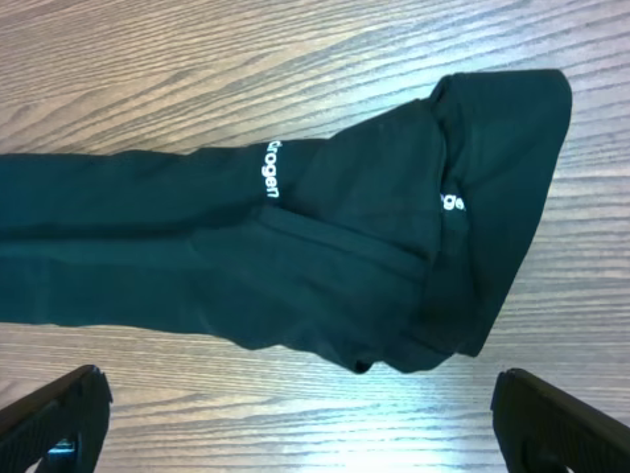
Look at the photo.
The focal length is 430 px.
The distance separating the garment at 334,247 from the fingertips is 19 centimetres.
